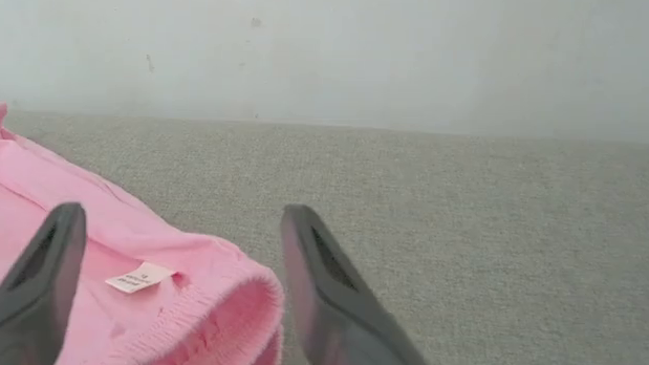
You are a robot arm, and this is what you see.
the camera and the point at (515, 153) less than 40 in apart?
Yes.
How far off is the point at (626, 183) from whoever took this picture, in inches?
Approximately 15.3 in.
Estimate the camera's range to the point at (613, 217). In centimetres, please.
Approximately 35.2 cm.
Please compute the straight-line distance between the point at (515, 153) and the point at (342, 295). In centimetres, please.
Approximately 35.4 cm.
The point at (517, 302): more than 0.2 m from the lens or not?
Yes.
